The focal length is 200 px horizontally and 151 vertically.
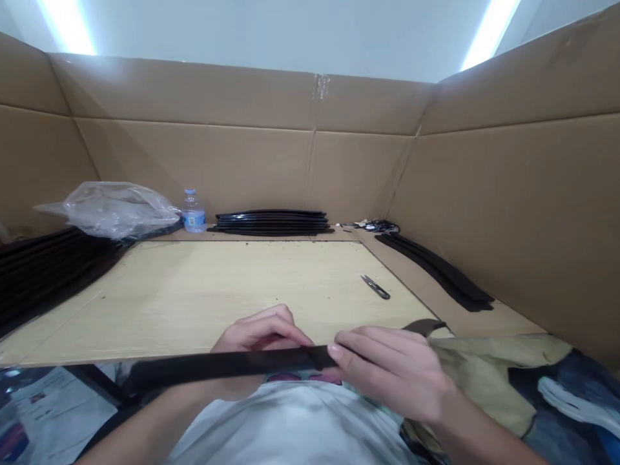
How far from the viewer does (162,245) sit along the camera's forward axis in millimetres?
588

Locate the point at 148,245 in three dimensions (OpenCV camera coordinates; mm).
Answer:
(-502, 54, 576)

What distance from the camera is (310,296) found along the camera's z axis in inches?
17.26

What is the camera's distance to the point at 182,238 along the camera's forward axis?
2.118 ft

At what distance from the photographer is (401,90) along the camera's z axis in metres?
0.635

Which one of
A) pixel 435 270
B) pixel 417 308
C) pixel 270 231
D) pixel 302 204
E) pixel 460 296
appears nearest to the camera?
pixel 417 308

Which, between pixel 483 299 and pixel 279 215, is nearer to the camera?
pixel 483 299

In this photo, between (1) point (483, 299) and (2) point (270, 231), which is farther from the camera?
(2) point (270, 231)

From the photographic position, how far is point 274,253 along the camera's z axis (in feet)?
1.994

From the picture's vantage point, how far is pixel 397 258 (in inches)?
25.30

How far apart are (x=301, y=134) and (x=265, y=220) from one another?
1.310 ft

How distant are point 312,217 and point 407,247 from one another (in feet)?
1.148

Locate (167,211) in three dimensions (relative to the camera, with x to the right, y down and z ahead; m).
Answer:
(-0.413, -0.082, 0.543)

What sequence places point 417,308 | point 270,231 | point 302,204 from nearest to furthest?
point 417,308 < point 270,231 < point 302,204

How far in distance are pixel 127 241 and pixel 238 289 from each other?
449 mm

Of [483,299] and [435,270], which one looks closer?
[483,299]

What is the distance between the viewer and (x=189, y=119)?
22.81 inches

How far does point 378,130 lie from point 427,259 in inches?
22.56

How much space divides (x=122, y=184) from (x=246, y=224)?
378 millimetres

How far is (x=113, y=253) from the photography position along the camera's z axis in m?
0.509

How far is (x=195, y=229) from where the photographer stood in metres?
0.683

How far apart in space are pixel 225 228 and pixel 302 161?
418 mm

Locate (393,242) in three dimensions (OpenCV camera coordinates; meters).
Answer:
(0.282, 0.046, 0.742)
